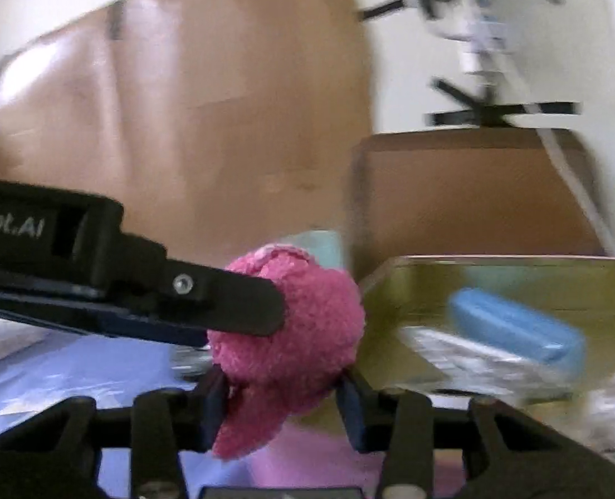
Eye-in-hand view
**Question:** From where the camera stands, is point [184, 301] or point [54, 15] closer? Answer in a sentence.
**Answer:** Point [184, 301] is closer.

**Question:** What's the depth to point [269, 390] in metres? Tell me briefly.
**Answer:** Close to 0.116 meters.

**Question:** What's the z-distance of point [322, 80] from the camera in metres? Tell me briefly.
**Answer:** Somewhere near 0.554 meters.

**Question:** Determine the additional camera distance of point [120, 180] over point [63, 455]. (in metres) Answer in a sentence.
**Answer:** I'd say 0.594 meters.

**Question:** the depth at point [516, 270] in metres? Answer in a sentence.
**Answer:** That's 0.393 meters.

